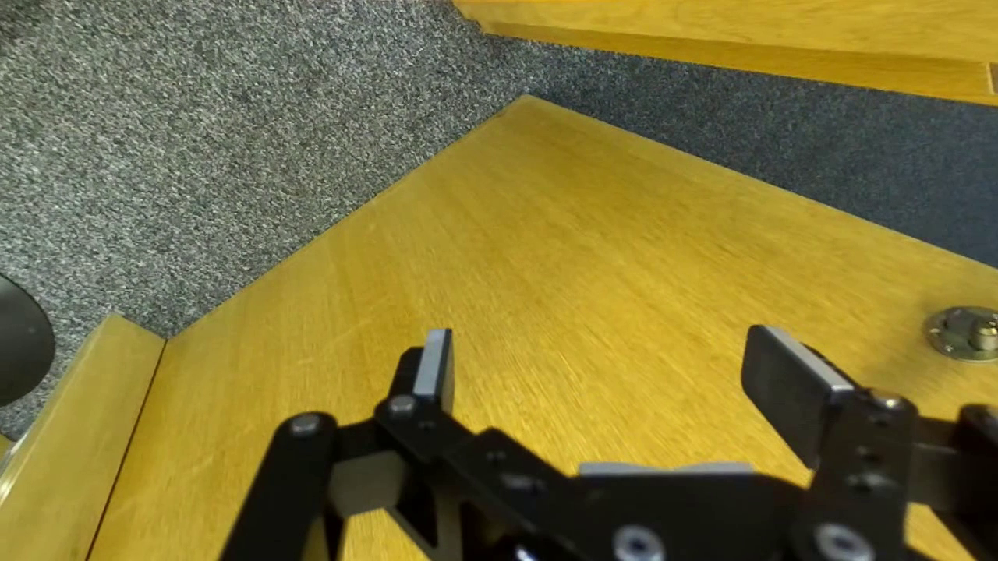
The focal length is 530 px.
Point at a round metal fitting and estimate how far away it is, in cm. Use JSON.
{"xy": [966, 334], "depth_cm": 35.7}
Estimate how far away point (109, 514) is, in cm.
73.4
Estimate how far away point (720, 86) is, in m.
1.286
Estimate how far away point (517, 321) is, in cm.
60.1
